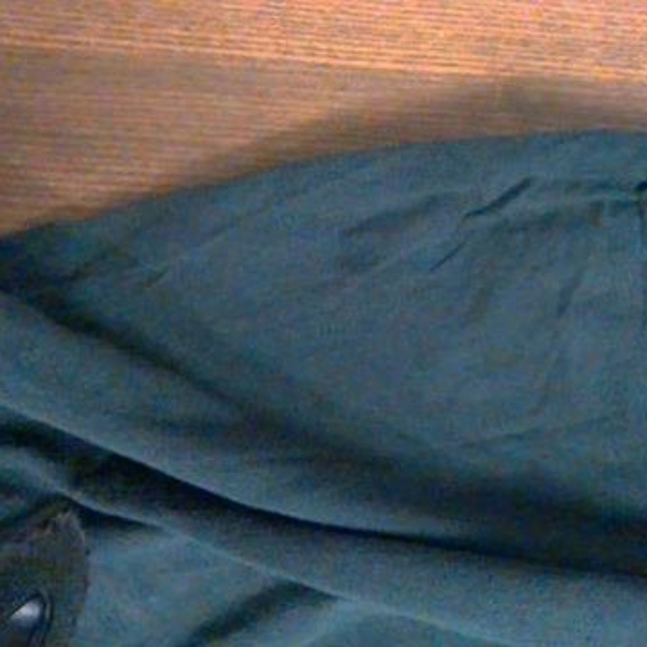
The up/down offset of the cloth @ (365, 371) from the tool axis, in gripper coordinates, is 35 mm down.
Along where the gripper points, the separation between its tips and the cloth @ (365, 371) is 111 mm.
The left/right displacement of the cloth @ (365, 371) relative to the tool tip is 2 mm left.
